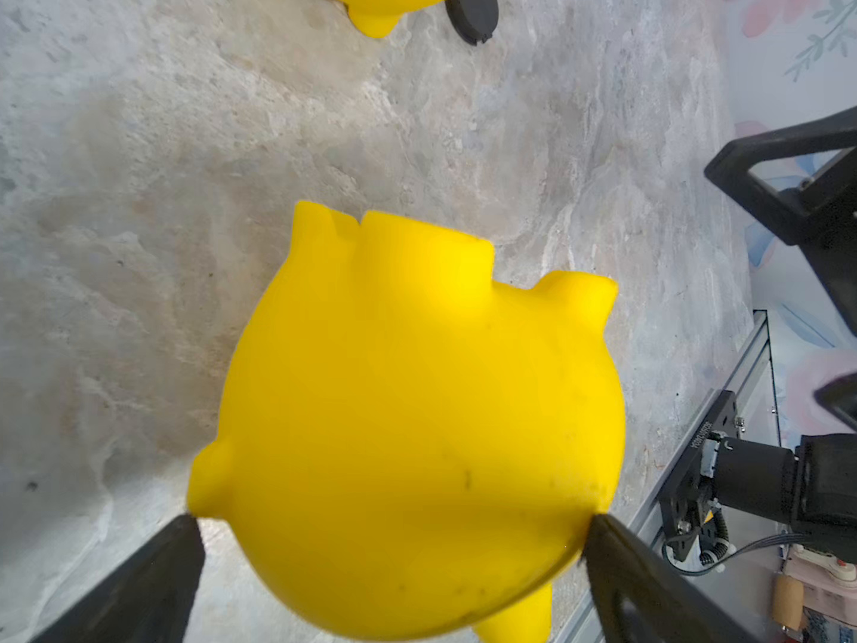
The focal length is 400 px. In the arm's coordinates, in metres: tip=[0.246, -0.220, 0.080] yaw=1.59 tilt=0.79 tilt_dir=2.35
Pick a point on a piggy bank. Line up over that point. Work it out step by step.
Piggy bank: pixel (406, 473)
Where the gripper would land: (395, 530)
Error right in the picture ≈ -0.013 m, ignoring height (the point only appears right of the landing spot because of the viewpoint)
Error up in the picture ≈ 0.021 m
Picture right, in the arm's axes = (cos(yaw), sin(yaw)) = (cos(1.59), sin(1.59)) = (-0.019, 1.000)
Picture up, in the arm's axes = (-sin(yaw), cos(yaw)) = (-1.000, -0.019)
Move = error right × picture right + error up × picture up = -0.013 × (-0.019, 1.000) + 0.021 × (-1.000, -0.019) = (-0.021, -0.013) m
Target = tip + move = (0.246, -0.220) + (-0.021, -0.013) = (0.225, -0.233) m
Distance to move = √((-0.021)² + (-0.013)²) = 0.025 m
Already lined up (within 0.02 m)? 0.025 ≥ 0.02, so no
